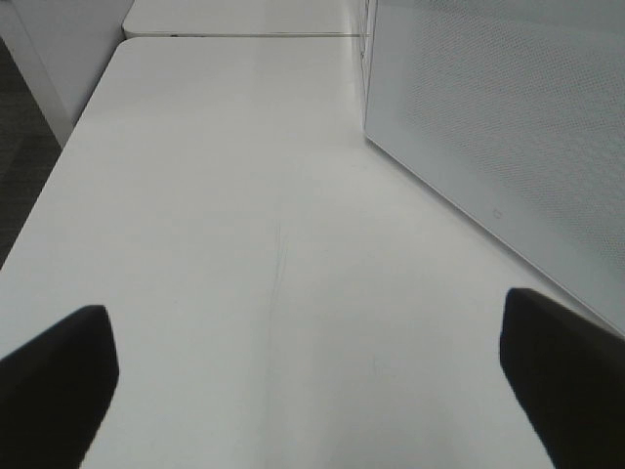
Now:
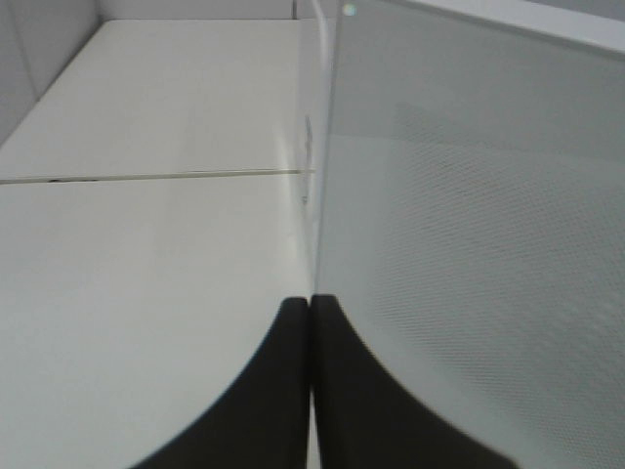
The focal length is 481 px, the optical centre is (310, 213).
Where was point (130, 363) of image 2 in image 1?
[243, 152]
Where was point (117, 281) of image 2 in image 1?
[229, 106]
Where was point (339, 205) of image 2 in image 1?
[386, 43]
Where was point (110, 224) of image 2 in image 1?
[219, 68]
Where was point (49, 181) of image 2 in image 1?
[170, 35]
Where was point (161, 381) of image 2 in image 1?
[263, 162]
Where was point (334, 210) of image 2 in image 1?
[382, 47]
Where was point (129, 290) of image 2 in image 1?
[237, 111]
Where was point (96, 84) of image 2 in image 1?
out of view
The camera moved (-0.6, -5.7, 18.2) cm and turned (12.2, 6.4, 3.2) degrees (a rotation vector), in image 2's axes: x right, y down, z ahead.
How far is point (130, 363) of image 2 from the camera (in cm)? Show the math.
In image 1: (243, 152)
Lens distortion: small
With the camera's turn undone = (243, 152) rotated by (-12.2, -6.4, -3.2) degrees = (187, 260)
Shift in y = 260 - 363 = -103 px
Pixels from centre = 260 - 213 = 47 px
Depth = (focal length * move down - pixels from centre * move ahead) / shift = (481 * (-5.7) - 47 * 18.2) / (-103) = (-2741.7 - 855.4) / (-103) = -3597.1 / (-103) = 34.9 cm
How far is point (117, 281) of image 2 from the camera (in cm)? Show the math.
In image 1: (229, 106)
Lens distortion: small
With the camera's turn undone = (229, 106) rotated by (-12.2, -6.4, -3.2) degrees = (172, 215)
Shift in y = 215 - 281 = -66 px
Pixels from centre = 215 - 213 = 2 px
Depth = (focal length * move down - pixels from centre * move ahead) / shift = (481 * (-5.7) - 2 * 18.2) / (-66) = (-2741.7 - 36.4) / (-66) = -2778.1 / (-66) = 42.1 cm
